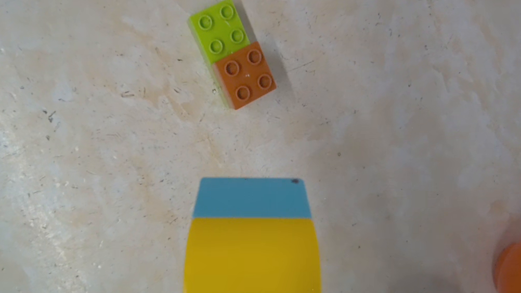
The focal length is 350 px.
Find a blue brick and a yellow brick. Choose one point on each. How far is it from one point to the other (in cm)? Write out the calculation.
Blue brick: pixel (251, 198), depth ≈ 9.6 cm
Yellow brick: pixel (251, 268), depth ≈ 8.0 cm
Difference in the image plane ≈ 1.1 cm
Depth difference = 9.6 - 8.0 = 1.6 cm
Distance = sqrt(difference in the image plane^2 + depth difference^2) = sqrt(1.1^2 + 1.6^2) = 1.9 cm
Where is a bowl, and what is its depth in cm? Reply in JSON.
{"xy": [519, 268], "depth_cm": 30.5}
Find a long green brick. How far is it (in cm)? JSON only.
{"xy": [219, 27], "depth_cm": 23.5}
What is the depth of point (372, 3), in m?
0.28
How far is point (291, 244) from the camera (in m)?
0.08
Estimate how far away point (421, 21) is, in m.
0.30
